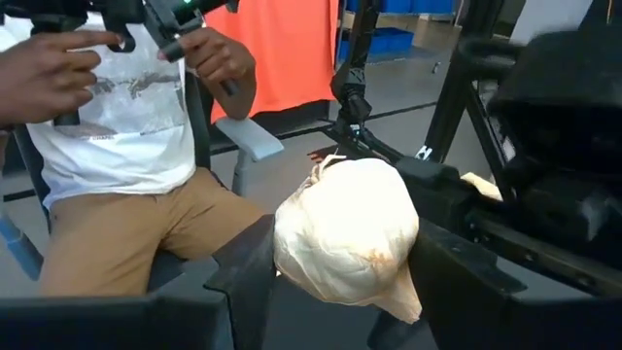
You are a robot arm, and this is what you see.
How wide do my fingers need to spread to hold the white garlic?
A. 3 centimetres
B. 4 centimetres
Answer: B. 4 centimetres
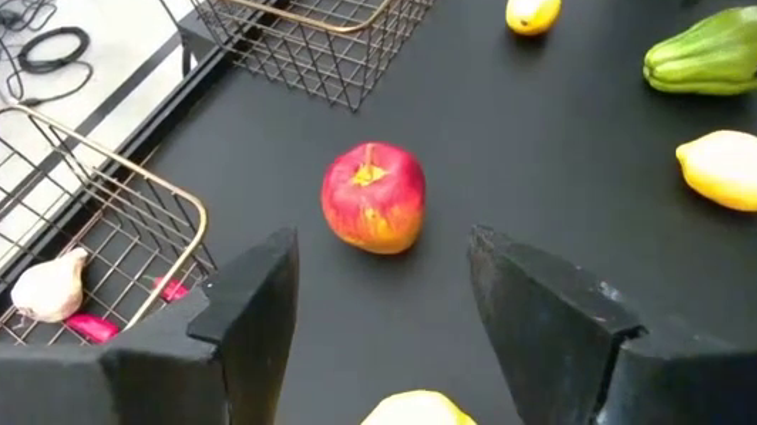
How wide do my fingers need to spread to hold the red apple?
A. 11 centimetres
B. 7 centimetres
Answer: B. 7 centimetres
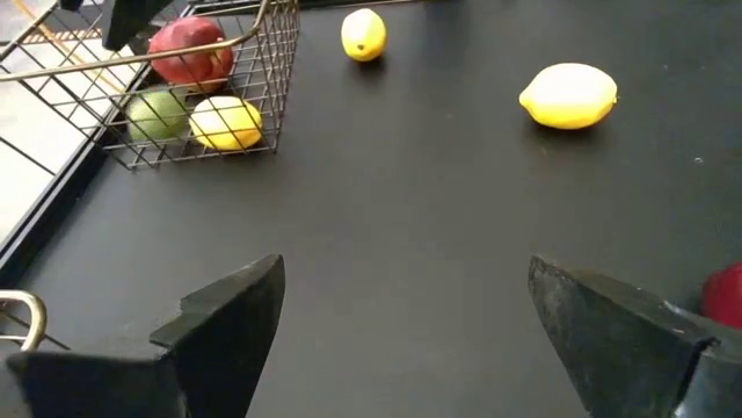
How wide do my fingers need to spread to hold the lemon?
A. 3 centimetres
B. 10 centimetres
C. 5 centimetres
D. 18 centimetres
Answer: C. 5 centimetres
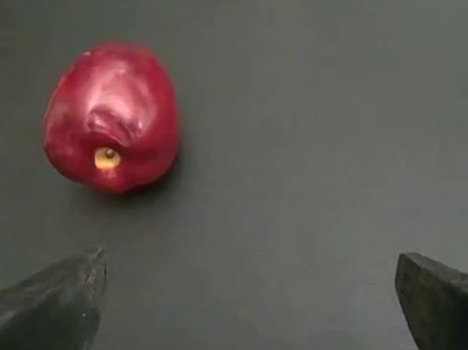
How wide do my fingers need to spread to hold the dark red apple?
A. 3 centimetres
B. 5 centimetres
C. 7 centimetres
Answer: C. 7 centimetres
